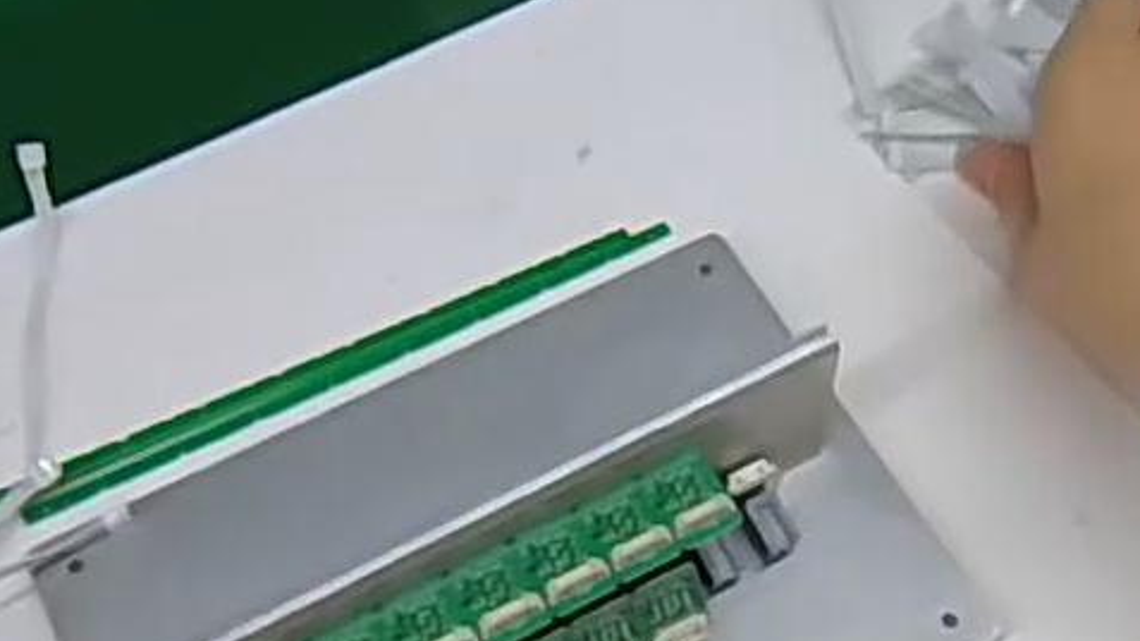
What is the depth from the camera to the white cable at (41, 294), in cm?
40.4
